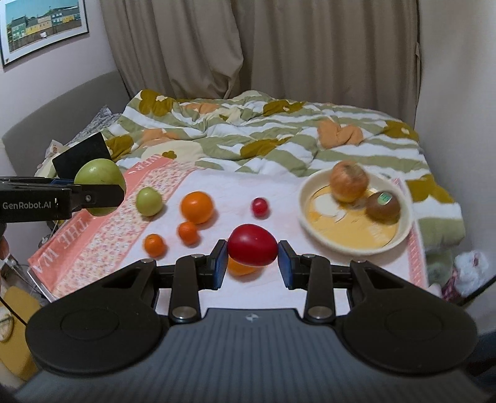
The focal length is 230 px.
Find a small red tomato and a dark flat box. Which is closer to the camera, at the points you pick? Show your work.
Small red tomato: at (259, 206), depth ≈ 38.3 cm
Dark flat box: at (83, 154), depth ≈ 86.7 cm
Comparison: 38.3 < 86.7
Closer: small red tomato
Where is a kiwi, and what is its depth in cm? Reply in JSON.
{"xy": [383, 205], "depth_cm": 32.2}
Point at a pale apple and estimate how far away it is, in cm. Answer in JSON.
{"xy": [348, 181], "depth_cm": 34.8}
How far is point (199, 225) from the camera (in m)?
0.391
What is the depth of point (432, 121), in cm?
88.4
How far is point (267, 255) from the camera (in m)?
0.134
